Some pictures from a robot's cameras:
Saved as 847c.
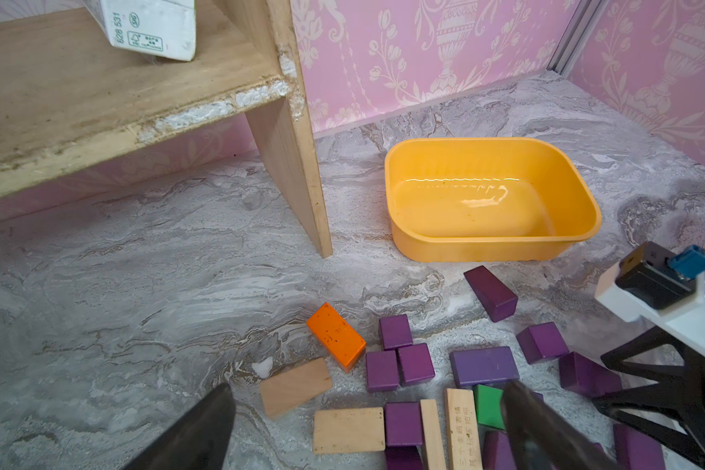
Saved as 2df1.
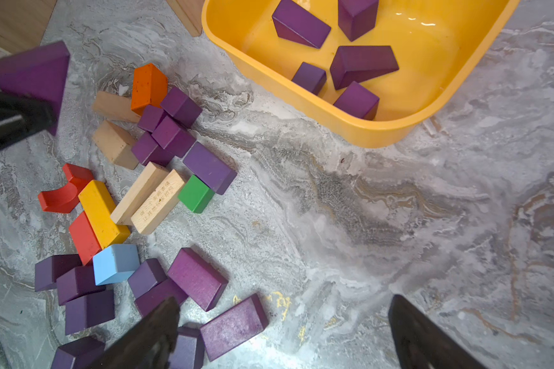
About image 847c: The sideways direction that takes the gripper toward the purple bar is right.
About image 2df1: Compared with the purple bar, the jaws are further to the right in the image.
